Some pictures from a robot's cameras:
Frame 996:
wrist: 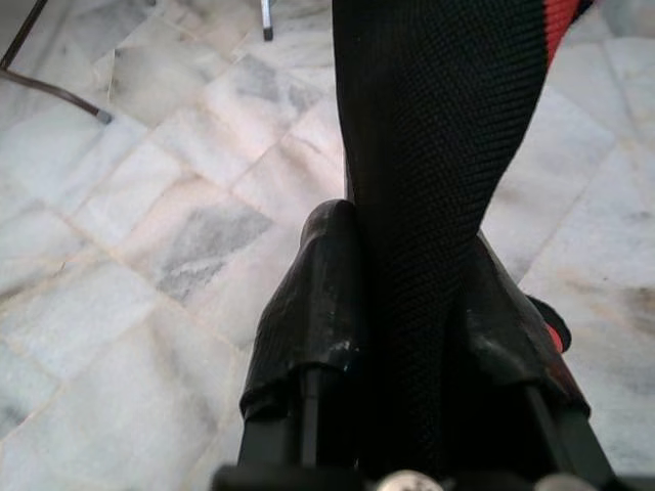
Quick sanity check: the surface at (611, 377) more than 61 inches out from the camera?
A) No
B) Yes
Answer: A) No
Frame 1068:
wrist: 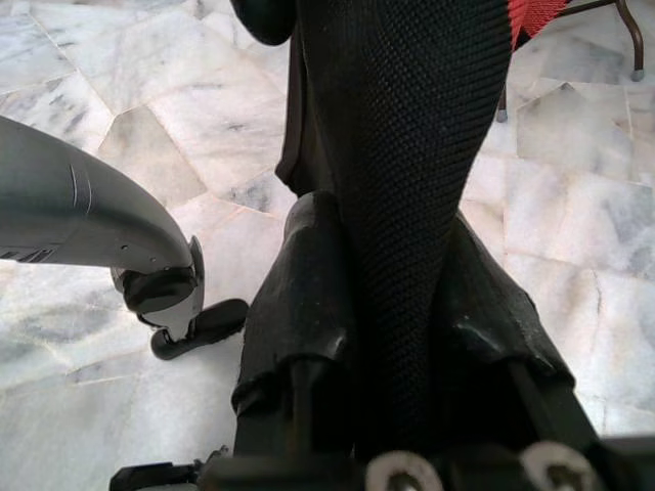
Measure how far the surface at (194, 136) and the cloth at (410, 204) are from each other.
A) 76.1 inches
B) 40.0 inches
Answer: B) 40.0 inches
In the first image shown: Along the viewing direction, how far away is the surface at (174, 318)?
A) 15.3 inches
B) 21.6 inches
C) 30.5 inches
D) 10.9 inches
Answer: C) 30.5 inches
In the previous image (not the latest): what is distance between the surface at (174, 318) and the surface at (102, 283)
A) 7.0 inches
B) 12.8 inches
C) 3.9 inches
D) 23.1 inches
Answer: A) 7.0 inches
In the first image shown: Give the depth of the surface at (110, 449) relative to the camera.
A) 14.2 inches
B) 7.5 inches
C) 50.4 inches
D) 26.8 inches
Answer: D) 26.8 inches
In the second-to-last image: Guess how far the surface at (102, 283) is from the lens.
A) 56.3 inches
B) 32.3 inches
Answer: B) 32.3 inches
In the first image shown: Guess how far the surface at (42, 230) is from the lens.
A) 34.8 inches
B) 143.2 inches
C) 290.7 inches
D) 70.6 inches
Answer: A) 34.8 inches
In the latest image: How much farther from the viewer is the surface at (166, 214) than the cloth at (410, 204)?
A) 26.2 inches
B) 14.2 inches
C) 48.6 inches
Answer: B) 14.2 inches
